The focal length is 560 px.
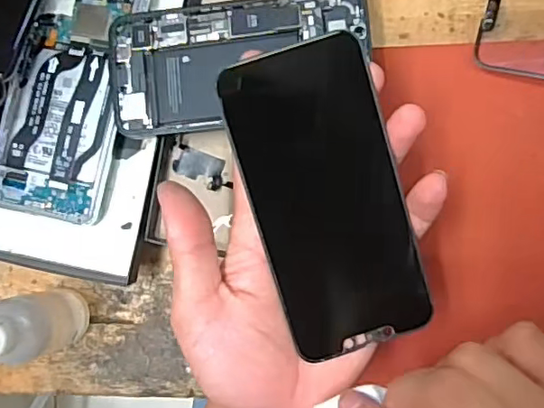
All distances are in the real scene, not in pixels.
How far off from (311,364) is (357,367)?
2.4 centimetres

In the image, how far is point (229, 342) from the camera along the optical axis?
10.01 inches

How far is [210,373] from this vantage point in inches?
10.14

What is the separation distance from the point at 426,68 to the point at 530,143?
0.243ft

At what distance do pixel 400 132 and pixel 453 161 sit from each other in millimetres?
93

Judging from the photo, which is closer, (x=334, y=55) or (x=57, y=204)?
(x=334, y=55)

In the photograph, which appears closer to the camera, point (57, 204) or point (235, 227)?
point (235, 227)

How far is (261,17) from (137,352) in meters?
0.216

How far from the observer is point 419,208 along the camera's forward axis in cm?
25.9

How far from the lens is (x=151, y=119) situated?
320 millimetres

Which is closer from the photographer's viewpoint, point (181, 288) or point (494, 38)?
point (181, 288)

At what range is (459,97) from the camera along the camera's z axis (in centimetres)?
33.2

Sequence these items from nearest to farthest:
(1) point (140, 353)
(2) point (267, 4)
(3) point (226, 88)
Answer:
(3) point (226, 88) → (2) point (267, 4) → (1) point (140, 353)

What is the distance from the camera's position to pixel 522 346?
9.00 inches

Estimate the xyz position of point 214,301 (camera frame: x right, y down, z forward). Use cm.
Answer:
(-2.7, 4.4, 25.8)

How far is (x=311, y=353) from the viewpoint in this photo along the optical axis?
0.879 ft

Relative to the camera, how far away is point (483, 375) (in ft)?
0.712

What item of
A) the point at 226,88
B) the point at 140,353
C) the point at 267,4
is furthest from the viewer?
the point at 140,353

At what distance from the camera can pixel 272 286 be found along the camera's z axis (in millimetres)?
265

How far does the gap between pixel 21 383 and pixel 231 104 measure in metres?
0.242

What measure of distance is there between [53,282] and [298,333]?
180 millimetres

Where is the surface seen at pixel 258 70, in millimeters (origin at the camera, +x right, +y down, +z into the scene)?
(-6, -59, 250)

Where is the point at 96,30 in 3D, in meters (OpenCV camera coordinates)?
(-0.106, -0.104, 0.336)
